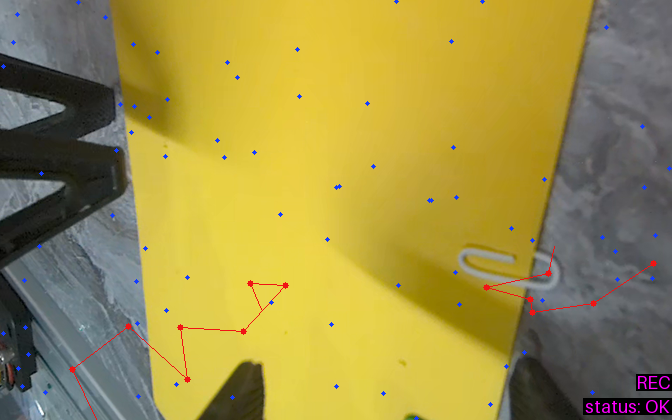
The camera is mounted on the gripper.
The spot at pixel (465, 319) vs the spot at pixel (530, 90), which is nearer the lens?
The spot at pixel (530, 90) sits closer.
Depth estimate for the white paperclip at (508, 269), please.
That's 9.9 centimeters.
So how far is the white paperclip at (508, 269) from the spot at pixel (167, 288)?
It comes to 15.1 centimeters.
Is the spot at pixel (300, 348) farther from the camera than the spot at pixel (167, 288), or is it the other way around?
The farther one is the spot at pixel (167, 288).
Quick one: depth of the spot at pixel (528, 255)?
Maybe 9.5 centimeters.
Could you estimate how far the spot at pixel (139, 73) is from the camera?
It's 17.2 centimeters away.
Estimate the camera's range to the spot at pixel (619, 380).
About 9.2 centimeters.
